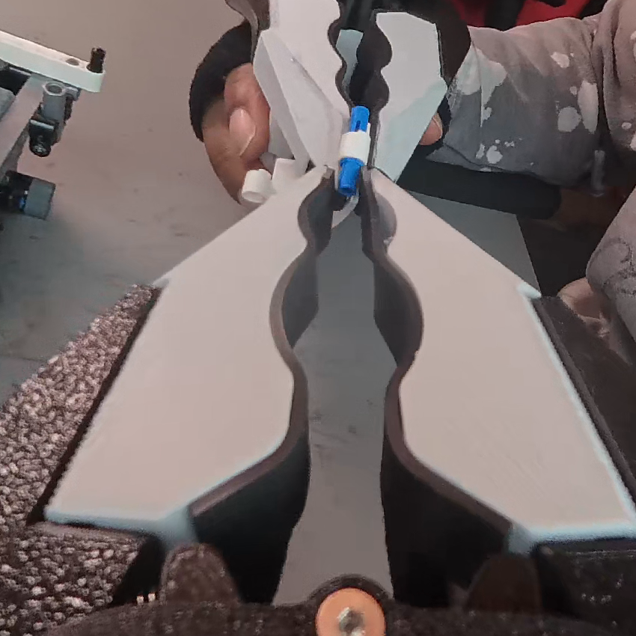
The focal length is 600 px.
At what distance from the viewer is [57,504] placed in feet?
0.23

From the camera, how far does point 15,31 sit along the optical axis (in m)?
0.32

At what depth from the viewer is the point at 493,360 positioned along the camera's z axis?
0.276 ft

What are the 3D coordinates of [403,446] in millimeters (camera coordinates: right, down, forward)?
(11, 14, 74)

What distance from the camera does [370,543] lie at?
21.5cm

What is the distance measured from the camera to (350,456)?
0.768 ft

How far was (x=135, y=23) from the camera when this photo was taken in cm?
37.8

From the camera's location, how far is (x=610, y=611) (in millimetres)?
60

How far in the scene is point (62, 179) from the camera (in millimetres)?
267

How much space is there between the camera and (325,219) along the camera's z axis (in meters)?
0.13

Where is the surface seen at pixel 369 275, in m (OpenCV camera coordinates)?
(0.027, -0.025, 0.305)

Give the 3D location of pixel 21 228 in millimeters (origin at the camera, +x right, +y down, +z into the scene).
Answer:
(-116, -38, 243)
